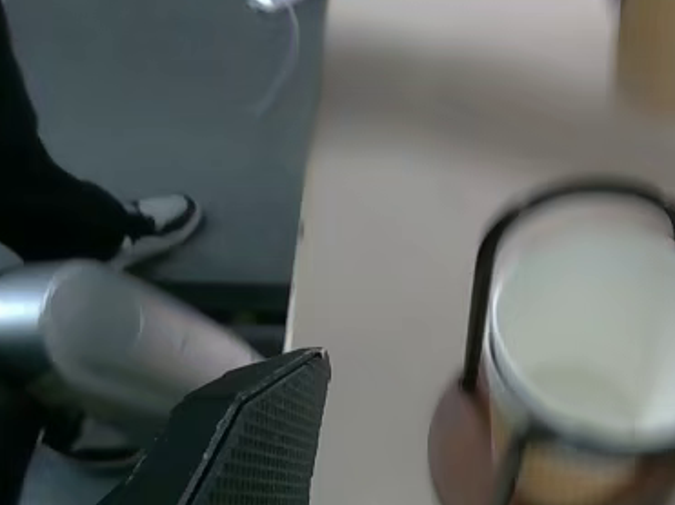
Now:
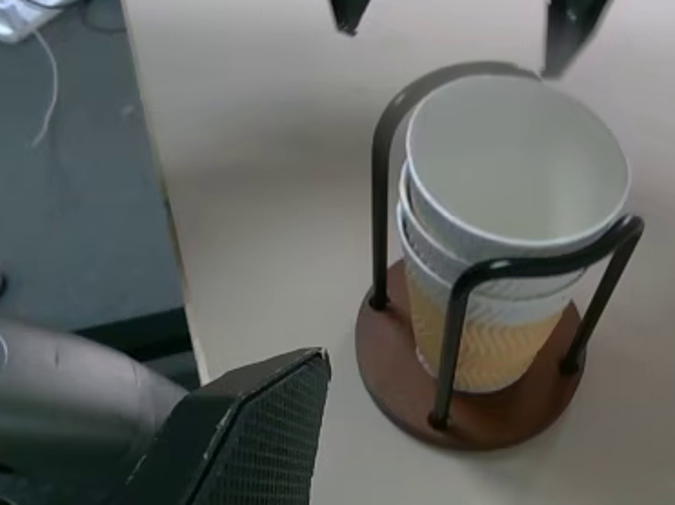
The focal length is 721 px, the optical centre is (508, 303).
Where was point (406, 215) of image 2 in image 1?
[490, 336]
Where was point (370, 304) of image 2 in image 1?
[458, 383]
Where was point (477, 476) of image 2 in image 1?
out of view
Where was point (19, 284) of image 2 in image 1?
[215, 225]
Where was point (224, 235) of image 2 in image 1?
[344, 275]
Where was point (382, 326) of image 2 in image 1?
[464, 412]
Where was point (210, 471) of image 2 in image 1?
on the gripper
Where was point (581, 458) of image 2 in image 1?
out of view
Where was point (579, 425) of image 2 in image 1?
out of view
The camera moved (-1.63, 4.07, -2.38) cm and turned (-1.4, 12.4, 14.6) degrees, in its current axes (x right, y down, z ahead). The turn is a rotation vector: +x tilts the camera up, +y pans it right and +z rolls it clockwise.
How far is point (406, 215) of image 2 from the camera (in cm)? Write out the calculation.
Match in image 1: (490, 336)
Lens distortion: small
Without the rotation = (490, 336) rotated by (1.4, -12.4, -14.6) degrees = (339, 343)
Disparity in y = 343 - 215 = 128 px
Pixels from centre = 343 - 303 = 40 px
Depth = (focal length * move down - pixels from centre * move ahead) / disparity = (721 * 4.07 - 40 * (-2.38)) / 128 = (2934.47 - (-95.2)) / 128 = 3029.67 / 128 = 23.7 cm
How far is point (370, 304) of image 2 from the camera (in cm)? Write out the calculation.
Match in image 1: (458, 383)
Lens distortion: small
Without the rotation = (458, 383) rotated by (1.4, -12.4, -14.6) degrees = (319, 399)
Disparity in y = 399 - 304 = 95 px
Pixels from centre = 399 - 303 = 96 px
Depth = (focal length * move down - pixels from centre * move ahead) / disparity = (721 * 4.07 - 96 * (-2.38)) / 95 = (2934.47 - (-228.48)) / 95 = 3162.95 / 95 = 33.3 cm
